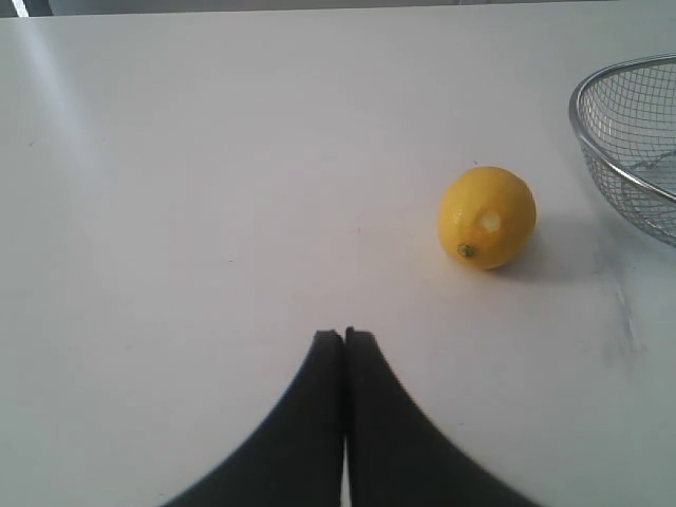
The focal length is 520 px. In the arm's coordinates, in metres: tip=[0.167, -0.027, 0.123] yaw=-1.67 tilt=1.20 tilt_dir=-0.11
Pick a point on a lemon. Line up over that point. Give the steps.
Lemon: pixel (486, 217)
Going straight down, the gripper lands: below the picture
Offset right in the picture ≈ 0.083 m
Offset up in the picture ≈ 0.150 m
Picture right, in the arm's axes = (cos(yaw), sin(yaw)) = (cos(-1.67), sin(-1.67)) = (-0.099, -0.995)
Picture up, in the arm's axes = (-sin(yaw), cos(yaw)) = (0.995, -0.099)
Move = offset right × picture right + offset up × picture up = 0.083 × (-0.099, -0.995) + 0.150 × (0.995, -0.099) = (0.141, -0.097) m
New position = tip + move = (0.167, -0.027) + (0.141, -0.097) = (0.308, -0.124) m
Distance to move = √(0.141² + (-0.097)²) = 0.171 m
Lined up to begin with (within 0.02 m)? 0.171 ≥ 0.02, so no
